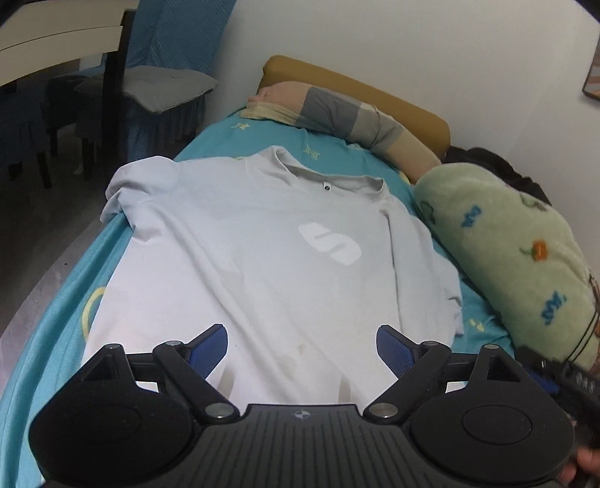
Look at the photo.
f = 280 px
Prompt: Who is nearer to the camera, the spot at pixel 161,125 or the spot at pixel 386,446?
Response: The spot at pixel 386,446

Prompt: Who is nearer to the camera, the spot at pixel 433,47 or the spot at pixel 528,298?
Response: The spot at pixel 528,298

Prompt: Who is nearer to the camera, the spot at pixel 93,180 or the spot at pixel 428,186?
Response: The spot at pixel 428,186

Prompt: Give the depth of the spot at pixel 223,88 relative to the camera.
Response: About 107.6 cm

